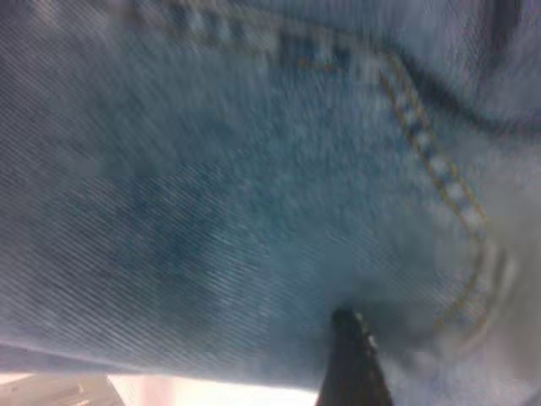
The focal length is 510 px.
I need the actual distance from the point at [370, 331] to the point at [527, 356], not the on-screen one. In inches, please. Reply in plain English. A string stretched from the point at [370, 331] to the point at [527, 356] would measure 1.5 in.
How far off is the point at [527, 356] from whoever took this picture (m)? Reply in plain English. The range from the camera to the point at [527, 356] is 0.120 m.
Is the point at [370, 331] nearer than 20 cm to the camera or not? yes
